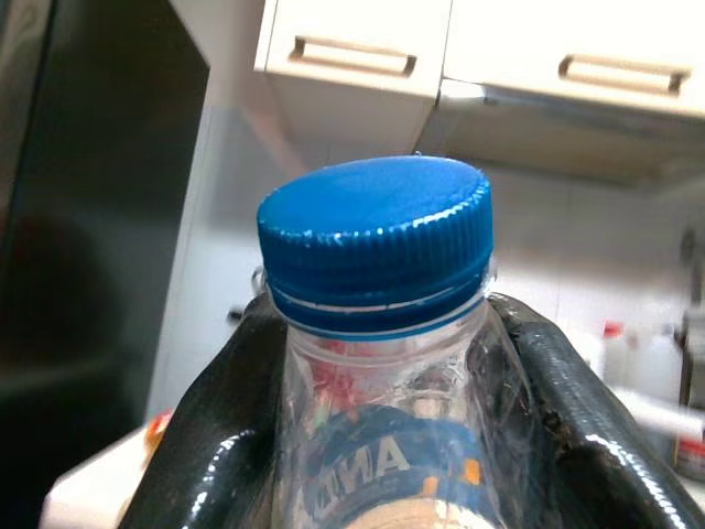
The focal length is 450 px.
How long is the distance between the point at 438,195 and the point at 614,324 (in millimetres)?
1114

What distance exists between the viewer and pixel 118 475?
0.453m

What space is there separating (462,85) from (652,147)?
0.377 m

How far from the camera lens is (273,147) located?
1024mm

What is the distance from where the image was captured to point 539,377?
0.213 ft

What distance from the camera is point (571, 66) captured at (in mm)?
745

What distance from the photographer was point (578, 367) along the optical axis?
66mm

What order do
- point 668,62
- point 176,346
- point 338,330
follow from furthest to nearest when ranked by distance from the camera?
point 176,346 → point 668,62 → point 338,330

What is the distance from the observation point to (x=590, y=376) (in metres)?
0.065

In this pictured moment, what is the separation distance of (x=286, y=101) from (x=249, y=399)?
849 millimetres

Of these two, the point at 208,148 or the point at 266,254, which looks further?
the point at 208,148

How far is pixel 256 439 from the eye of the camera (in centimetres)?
6.0

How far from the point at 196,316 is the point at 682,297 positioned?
43.19 inches

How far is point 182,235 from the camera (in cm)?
100.2

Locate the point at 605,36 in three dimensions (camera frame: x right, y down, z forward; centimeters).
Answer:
(42.8, -37.7, 74.9)

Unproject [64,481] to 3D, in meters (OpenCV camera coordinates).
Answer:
(-0.272, 0.209, 0.422)
